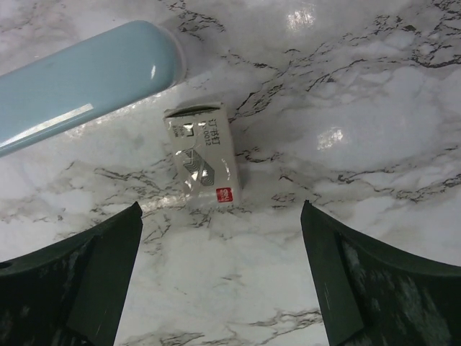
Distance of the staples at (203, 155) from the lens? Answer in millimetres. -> About 147 mm.
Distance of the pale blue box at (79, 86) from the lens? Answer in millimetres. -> About 110 mm.
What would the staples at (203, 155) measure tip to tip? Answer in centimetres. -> I'd put the staples at (203, 155) at 5.5 cm.
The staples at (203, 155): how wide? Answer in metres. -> Maybe 0.031 m.
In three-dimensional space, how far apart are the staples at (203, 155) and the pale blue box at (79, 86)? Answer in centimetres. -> That's roughly 6.3 cm.
